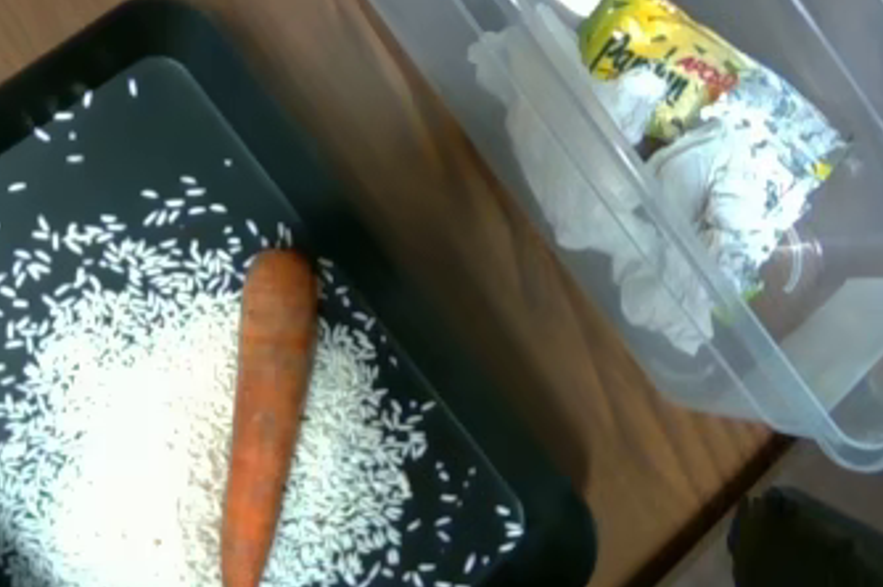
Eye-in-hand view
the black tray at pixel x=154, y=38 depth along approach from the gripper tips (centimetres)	25.6
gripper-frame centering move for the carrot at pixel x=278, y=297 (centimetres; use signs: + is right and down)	[-1.5, 8.5]
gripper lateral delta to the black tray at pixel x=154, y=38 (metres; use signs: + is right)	-0.064
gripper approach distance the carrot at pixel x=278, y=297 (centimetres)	19.9
